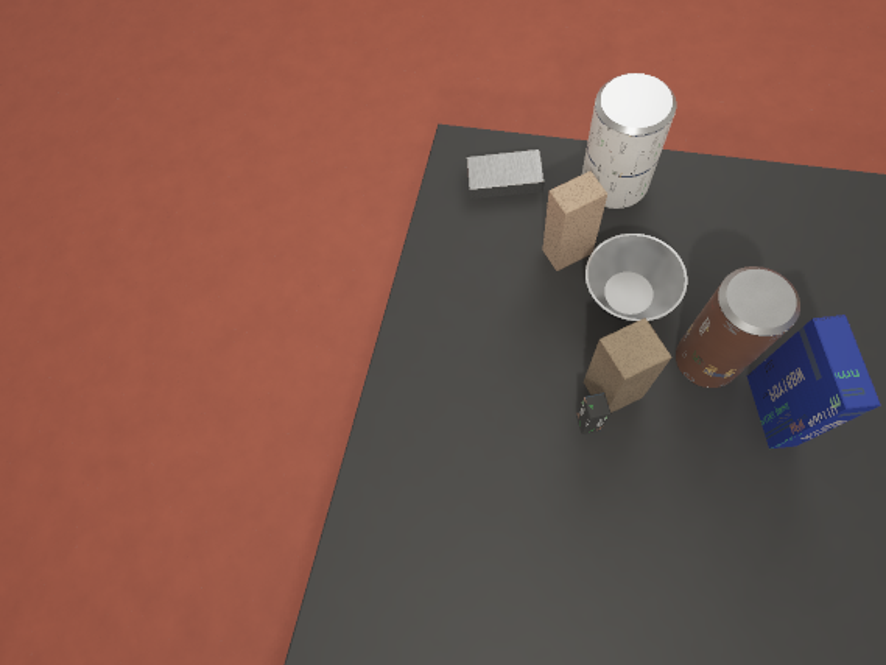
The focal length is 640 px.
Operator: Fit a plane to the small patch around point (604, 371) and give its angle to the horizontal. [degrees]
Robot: 90
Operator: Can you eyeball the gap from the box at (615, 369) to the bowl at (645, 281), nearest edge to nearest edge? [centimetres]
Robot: 2.7
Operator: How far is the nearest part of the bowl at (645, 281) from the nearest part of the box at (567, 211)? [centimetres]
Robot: 0.9
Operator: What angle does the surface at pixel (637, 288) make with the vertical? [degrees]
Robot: 90
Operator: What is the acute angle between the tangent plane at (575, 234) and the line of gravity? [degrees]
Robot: 0
